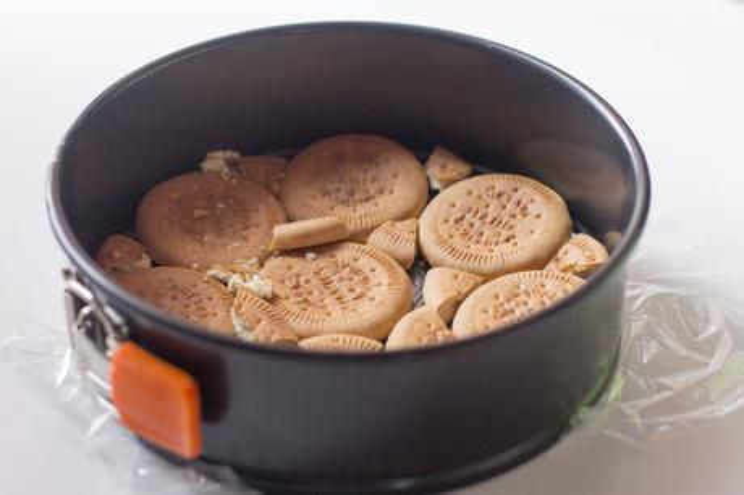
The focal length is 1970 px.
Q1. From this photo, how wide is the broken biscuit piece at column 308, row 233, in cm? Digits only.
A1. 1.1

Q2. What's your best estimate of how long the broken biscuit piece at column 308, row 233 is, in cm? Digits only.
A2. 3.0

Q3. the broken biscuit piece at column 308, row 233 vs the orange plastic clip, which is further away
A3. broken biscuit piece

Q4. How much jaw opening does the orange plastic clip require, in cm? Digits only.
A4. 2.8

Q5. Please tell me how long the orange plastic clip is. (in cm) Digits only.
A5. 4.6

Q6. What is the distance between the golden brown biscuit at column 338, row 290 and the biscuit crumb at column 251, row 285, measured point to point, in cm? Digits only.
A6. 3.5

Q7. how wide would u say the metal buckle on pan is
(in cm) Digits only.
A7. 2.0

Q8. How much is the distance from the metal buckle on pan at column 93, row 334 to the orange plastic clip at column 157, row 400, in cm? Digits only.
A8. 4.5

